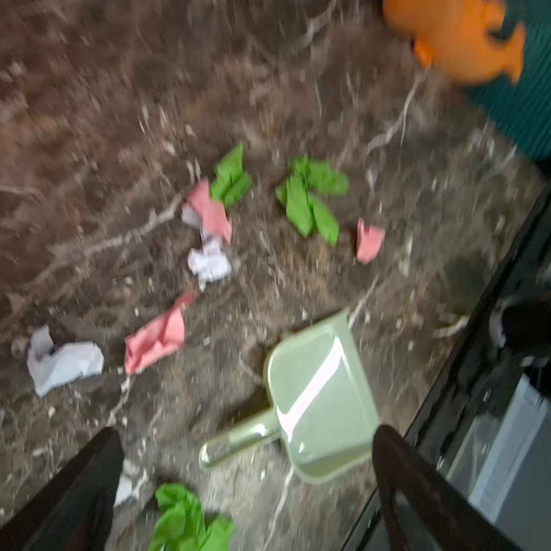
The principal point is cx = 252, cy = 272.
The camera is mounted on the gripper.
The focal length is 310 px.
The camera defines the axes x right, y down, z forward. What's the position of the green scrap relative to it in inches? (-1.8, 7.4, 9.7)
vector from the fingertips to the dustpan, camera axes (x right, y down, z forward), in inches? (3.0, 2.9, 8.7)
